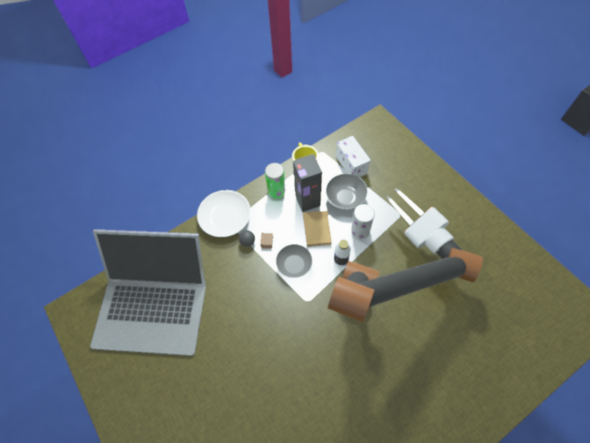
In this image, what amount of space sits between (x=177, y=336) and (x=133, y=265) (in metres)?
0.26

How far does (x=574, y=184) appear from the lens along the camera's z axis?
7.589 feet

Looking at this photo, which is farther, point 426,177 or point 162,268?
point 426,177

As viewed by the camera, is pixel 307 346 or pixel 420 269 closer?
pixel 420 269

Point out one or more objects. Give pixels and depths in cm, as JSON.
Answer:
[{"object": "box", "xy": [307, 182], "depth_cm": 134.0}, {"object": "bowl", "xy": [346, 191], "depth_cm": 152.2}, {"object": "ball", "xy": [247, 238], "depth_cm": 138.8}]

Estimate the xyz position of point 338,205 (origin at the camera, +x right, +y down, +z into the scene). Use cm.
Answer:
(14.9, -5.6, 149.0)

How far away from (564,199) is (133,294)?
214.5 cm

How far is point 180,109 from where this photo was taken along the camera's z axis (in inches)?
104.67

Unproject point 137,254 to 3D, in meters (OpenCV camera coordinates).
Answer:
(-0.486, 0.101, 1.305)

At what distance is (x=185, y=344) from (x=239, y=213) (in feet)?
1.54

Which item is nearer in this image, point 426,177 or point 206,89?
point 426,177

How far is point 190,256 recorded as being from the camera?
4.246 ft

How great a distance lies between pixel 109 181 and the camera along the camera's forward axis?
2411 mm

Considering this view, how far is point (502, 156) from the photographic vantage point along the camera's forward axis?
7.919ft

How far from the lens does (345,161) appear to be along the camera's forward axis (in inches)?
60.26

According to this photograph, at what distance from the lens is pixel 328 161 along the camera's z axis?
1592 mm

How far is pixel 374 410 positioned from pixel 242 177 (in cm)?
151.9

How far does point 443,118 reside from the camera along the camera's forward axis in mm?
2557
